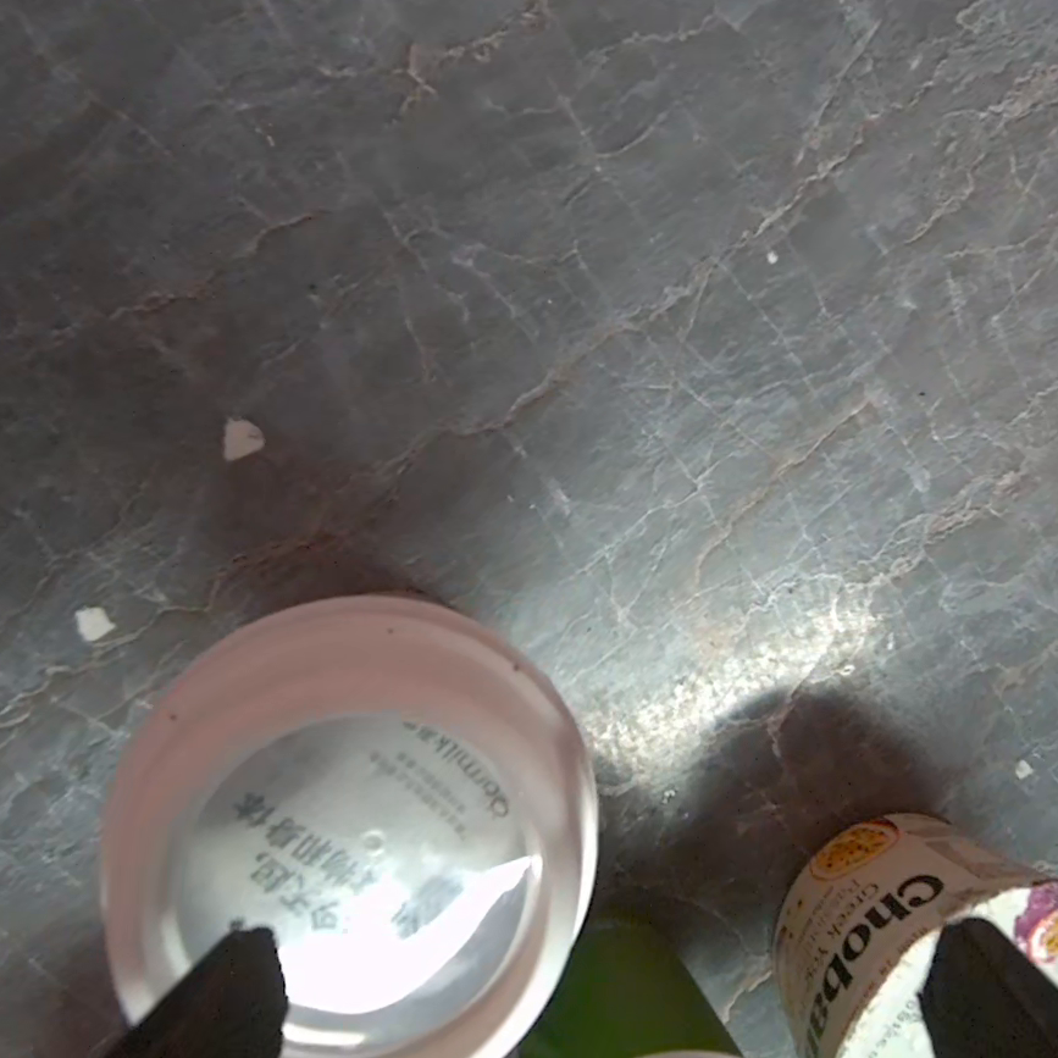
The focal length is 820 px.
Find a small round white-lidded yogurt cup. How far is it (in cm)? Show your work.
Location: (352, 786)
Edge pixels: (154, 708), (546, 1000)
Size in pixels = sqrt((546 - 154)**2 + (1000 - 708)**2) = 489 px
Physical size ~ 6.8 cm
Depth = focal length * physical size / size in pixels = 820 * 6.8 / 489 = 11.4 cm
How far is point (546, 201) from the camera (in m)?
0.184
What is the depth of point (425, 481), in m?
0.187
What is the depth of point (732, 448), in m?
0.200
